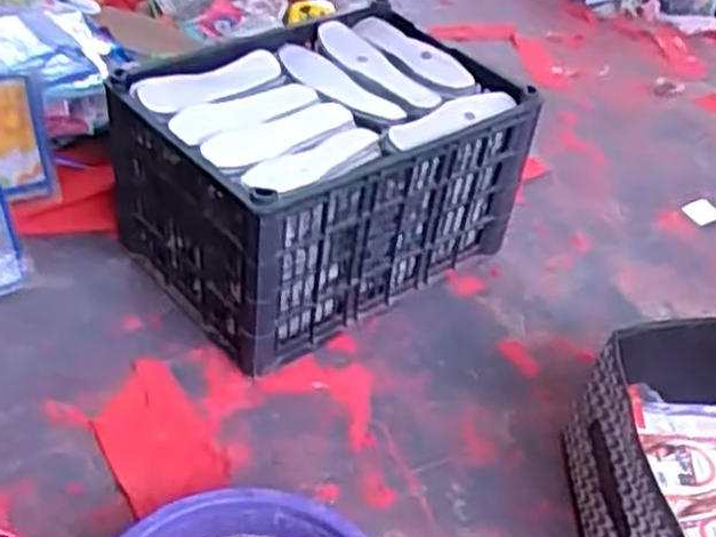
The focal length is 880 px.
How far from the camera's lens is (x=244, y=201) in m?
0.995

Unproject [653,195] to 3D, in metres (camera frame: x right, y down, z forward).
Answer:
(0.524, -0.128, 1.568)

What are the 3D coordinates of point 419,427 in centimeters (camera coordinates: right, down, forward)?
(7.9, 20.5, 113.0)

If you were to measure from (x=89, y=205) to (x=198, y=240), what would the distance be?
1.050ft

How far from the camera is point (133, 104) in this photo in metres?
1.151

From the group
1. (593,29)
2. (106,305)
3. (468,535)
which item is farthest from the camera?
(593,29)

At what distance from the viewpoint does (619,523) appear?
92.3cm

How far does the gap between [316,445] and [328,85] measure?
1.706 ft

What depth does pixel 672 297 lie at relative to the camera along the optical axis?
4.466 feet

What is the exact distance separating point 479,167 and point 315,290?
0.289 meters

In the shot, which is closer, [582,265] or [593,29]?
[582,265]

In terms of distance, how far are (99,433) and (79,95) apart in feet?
2.124

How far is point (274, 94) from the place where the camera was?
1242 millimetres

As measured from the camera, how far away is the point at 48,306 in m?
1.269

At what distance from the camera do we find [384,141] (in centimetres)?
113.5

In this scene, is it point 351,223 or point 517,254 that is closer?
point 351,223

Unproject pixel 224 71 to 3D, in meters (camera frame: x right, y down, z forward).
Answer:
(-0.190, -0.280, 1.264)

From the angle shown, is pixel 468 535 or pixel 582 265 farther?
pixel 582 265

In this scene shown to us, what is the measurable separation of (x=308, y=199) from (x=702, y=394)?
0.552 m

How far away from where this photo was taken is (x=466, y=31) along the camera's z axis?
2.028 metres

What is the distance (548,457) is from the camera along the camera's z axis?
109.9 cm

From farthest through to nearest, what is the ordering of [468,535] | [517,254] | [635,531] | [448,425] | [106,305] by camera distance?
[517,254]
[106,305]
[448,425]
[468,535]
[635,531]

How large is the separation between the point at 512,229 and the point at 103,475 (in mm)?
762
